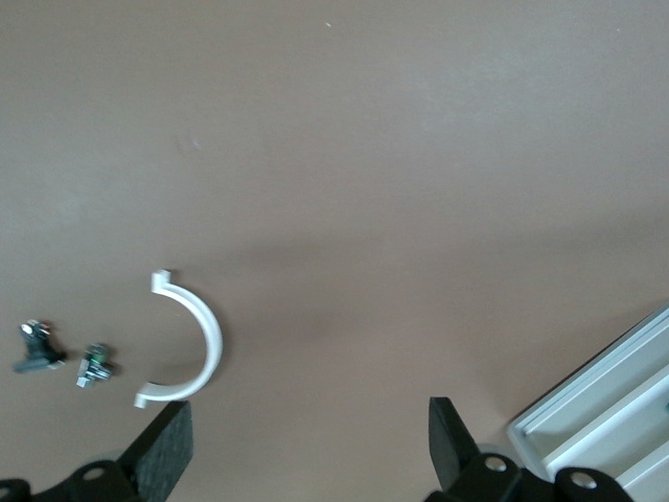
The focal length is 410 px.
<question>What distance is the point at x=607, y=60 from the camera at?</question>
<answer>Approximately 45.5 centimeters</answer>
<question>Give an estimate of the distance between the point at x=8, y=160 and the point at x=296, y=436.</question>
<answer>Approximately 52.1 centimeters</answer>
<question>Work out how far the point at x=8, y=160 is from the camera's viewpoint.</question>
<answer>Approximately 50.4 centimeters</answer>
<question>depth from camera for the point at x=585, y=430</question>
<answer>Approximately 45.2 centimeters</answer>
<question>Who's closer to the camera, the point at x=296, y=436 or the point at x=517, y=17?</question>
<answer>The point at x=517, y=17</answer>
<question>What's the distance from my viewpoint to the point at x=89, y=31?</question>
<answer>Approximately 46.8 centimeters</answer>
